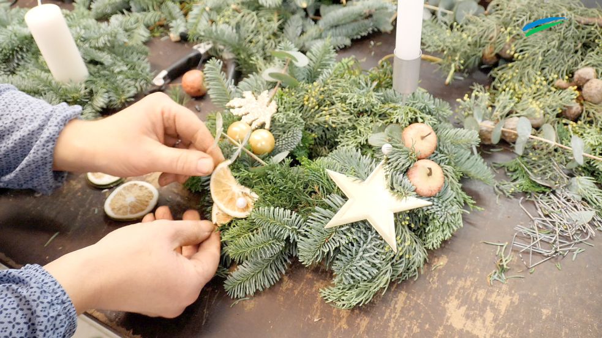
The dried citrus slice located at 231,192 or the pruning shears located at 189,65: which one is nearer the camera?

dried citrus slice

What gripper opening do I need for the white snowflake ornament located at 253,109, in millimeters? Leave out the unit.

60

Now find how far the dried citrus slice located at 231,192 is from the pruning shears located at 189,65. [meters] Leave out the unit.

0.319

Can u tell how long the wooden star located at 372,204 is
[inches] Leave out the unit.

4.7

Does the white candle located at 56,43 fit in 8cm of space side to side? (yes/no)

Yes

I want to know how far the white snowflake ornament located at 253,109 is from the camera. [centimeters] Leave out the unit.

77.1

